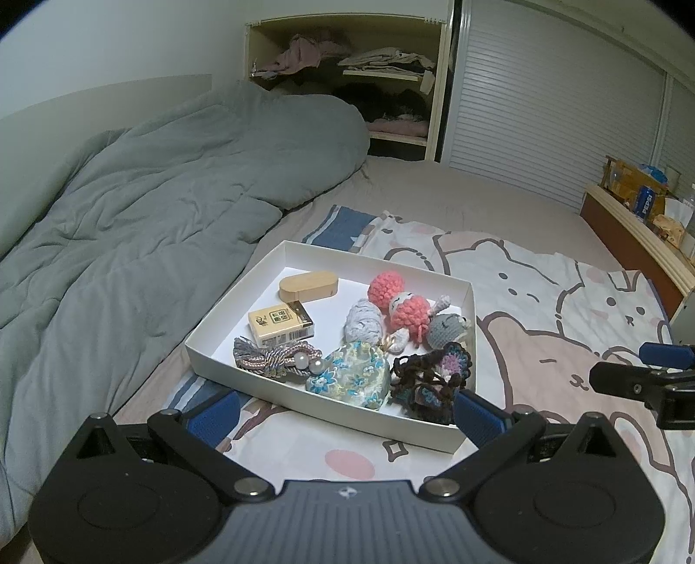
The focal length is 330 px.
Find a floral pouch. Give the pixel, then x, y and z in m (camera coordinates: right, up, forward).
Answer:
(350, 378), at (0.004, -0.063, 0.336)

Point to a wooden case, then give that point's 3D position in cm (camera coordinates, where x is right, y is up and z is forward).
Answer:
(309,285), at (-5.5, 4.7, 47.1)

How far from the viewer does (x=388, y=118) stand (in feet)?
3.856

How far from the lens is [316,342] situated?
0.415m

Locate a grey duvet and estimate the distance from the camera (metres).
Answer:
(152,208), 0.488 metres

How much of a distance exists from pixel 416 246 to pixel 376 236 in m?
0.083

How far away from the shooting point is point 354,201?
813 millimetres

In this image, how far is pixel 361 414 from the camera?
299 mm

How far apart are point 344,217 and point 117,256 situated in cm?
48.8

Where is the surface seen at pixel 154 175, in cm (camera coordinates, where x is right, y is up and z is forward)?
(-39.1, 29.0, 52.9)

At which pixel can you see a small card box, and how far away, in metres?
(280, 323), 0.398 metres

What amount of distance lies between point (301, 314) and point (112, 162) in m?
0.568

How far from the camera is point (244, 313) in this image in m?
0.447

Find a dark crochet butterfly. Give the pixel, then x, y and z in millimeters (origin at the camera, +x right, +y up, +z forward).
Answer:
[430, 382], at (84, -65, 313)

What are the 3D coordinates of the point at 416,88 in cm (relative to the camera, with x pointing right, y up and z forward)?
(31.6, 104.0, 117.7)

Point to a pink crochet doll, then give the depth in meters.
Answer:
(398, 300), 0.413 meters

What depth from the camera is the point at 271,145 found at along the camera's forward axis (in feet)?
2.602

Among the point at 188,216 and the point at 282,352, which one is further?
the point at 188,216

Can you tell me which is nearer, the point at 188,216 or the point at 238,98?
the point at 188,216

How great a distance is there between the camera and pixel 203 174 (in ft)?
1.799

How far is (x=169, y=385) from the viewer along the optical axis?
1.157 ft

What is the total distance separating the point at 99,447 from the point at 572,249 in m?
0.974

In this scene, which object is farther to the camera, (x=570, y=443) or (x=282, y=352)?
(x=282, y=352)
